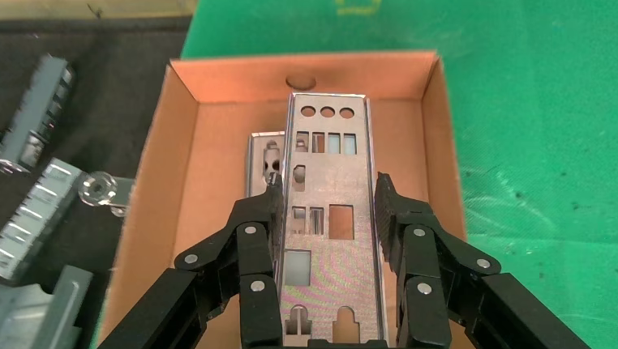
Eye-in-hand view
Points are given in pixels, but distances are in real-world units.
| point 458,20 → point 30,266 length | 42.7 centimeters |
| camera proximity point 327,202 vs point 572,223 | Point 327,202 |
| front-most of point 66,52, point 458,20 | Point 458,20 |
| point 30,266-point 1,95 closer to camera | Point 30,266 |
